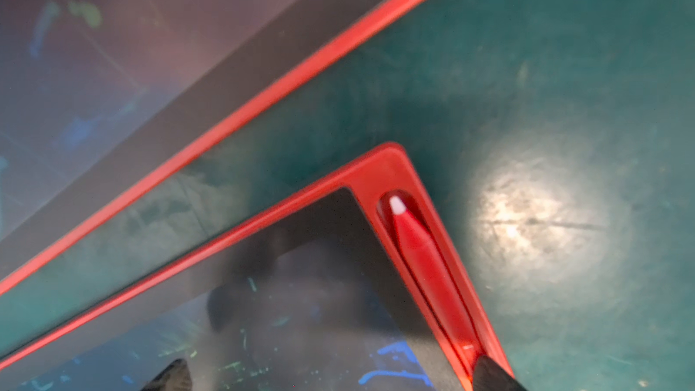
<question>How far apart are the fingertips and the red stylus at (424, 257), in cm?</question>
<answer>About 4.6 centimetres.</answer>
